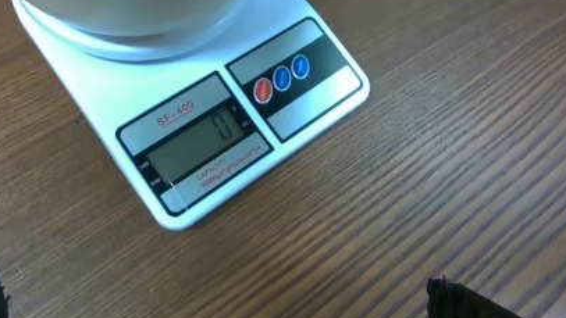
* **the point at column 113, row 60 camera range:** 23.7 centimetres
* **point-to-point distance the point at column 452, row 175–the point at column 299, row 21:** 13.4 centimetres
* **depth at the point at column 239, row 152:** 24.4 centimetres
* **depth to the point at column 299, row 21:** 27.7 centimetres
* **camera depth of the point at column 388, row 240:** 26.8 centimetres
